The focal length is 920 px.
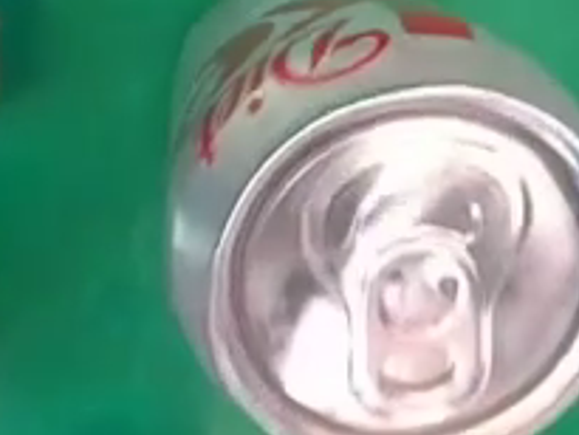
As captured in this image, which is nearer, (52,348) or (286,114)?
(286,114)

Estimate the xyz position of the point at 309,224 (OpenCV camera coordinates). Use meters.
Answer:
(0.003, 0.001, 0.142)

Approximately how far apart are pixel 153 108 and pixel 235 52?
0.233 ft

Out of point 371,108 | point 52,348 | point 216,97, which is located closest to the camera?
point 371,108

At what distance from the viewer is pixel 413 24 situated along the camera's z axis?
14.8cm

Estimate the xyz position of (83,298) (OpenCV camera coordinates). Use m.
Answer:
(-0.058, 0.022, 0.251)

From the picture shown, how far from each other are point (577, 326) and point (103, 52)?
0.139m

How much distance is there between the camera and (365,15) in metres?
0.155

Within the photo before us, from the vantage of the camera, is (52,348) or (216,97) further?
(52,348)

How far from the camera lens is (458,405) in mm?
152

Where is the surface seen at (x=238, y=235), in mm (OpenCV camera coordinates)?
(-8, 3, 140)

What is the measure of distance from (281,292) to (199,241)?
0.60 inches

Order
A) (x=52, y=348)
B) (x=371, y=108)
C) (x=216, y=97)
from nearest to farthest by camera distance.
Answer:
(x=371, y=108) < (x=216, y=97) < (x=52, y=348)

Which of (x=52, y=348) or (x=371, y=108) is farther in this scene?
(x=52, y=348)

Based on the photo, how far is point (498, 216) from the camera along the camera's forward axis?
0.141 meters

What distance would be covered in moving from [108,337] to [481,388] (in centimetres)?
13.3

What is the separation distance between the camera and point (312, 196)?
140 mm

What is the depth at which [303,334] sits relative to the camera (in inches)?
5.81

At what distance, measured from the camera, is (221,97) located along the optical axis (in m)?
0.159

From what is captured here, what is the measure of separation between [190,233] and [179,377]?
121 millimetres

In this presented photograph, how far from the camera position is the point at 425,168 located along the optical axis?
0.139 meters

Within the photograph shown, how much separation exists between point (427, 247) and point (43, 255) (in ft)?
0.450

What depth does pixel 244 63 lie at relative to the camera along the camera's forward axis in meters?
0.163
